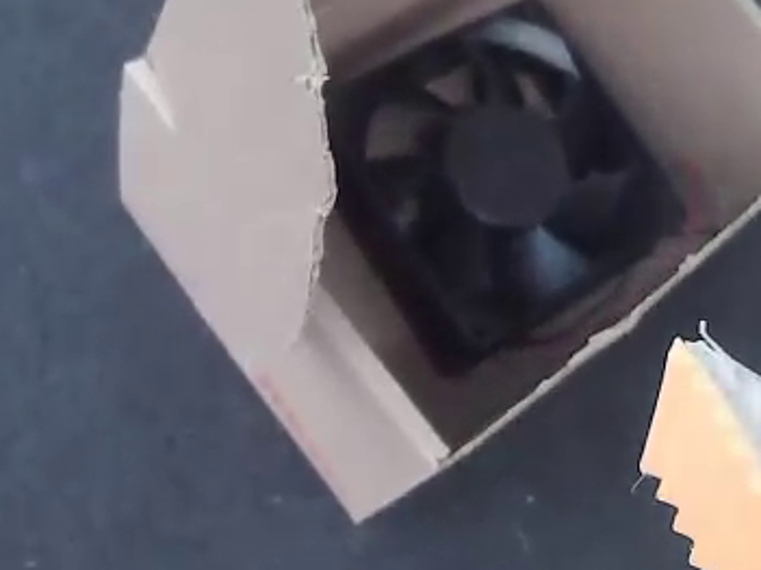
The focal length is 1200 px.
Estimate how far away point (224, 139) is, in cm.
27.2
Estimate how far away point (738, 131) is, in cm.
34.6
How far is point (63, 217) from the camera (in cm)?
37.4
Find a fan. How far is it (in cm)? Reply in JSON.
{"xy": [497, 183], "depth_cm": 34.3}
